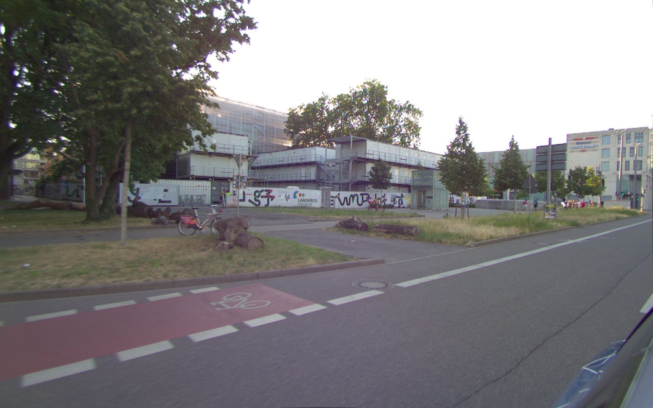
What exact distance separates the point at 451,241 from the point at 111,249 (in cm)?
1052

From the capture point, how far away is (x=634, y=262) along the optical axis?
8290mm

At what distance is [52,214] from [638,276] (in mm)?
24094

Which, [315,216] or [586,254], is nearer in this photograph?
[586,254]

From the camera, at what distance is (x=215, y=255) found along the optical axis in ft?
26.6

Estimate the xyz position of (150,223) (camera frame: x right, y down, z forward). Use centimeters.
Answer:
(-726, 94, 1432)

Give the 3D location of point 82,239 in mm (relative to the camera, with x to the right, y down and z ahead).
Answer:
(-7444, 1168, 10500)

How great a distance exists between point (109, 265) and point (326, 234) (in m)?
8.18

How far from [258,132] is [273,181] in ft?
61.9

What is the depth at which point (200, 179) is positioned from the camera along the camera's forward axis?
1589 inches

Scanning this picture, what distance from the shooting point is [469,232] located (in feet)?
42.2

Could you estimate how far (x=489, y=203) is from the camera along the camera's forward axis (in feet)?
156

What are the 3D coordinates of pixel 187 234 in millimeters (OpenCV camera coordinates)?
(-4682, 1149, 11769)

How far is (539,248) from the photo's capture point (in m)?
10.9

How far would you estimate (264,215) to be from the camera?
2030 centimetres

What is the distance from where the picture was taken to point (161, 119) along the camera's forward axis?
380 inches

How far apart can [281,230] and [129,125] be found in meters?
6.90

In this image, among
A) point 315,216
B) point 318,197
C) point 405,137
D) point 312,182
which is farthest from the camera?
point 405,137

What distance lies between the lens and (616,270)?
7.44 metres

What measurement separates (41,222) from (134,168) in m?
4.56

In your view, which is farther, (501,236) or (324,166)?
(324,166)

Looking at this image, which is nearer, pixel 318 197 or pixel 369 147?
pixel 318 197

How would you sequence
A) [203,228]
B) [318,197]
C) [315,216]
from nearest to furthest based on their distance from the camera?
[203,228] → [315,216] → [318,197]
